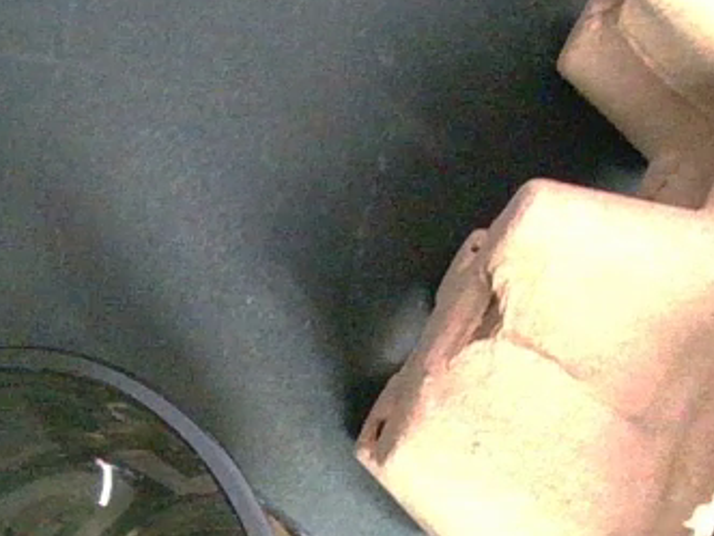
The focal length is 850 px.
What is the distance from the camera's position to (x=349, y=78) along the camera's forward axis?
0.190 m

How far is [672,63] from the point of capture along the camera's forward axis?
0.186m

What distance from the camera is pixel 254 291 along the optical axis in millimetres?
182

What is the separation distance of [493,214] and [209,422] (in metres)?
0.089

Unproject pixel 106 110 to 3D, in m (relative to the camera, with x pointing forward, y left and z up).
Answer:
(0.161, 0.049, 0.030)

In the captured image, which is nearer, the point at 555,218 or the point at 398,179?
the point at 555,218

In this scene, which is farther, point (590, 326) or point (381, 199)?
point (381, 199)

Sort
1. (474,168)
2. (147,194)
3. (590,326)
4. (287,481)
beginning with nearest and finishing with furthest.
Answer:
(590,326)
(147,194)
(287,481)
(474,168)

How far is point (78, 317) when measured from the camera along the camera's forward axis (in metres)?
0.161

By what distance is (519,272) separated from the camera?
0.152 metres

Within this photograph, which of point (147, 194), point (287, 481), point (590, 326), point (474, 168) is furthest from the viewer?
point (474, 168)

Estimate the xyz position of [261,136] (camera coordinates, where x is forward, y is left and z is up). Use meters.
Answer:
(0.180, 0.021, 0.028)

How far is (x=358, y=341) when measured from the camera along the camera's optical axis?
198 mm

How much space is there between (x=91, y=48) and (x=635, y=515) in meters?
0.126

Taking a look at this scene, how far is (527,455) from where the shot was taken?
0.139 m

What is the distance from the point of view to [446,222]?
20.8cm

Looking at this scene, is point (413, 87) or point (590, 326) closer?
point (590, 326)

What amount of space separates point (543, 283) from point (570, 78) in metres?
0.083

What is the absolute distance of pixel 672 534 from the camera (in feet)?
0.413

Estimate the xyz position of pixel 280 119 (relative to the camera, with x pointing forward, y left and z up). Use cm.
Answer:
(18.2, 1.7, 3.2)

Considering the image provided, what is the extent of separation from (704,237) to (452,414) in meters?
0.052

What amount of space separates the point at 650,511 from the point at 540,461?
0.018m

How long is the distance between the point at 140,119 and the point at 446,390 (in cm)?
7.9
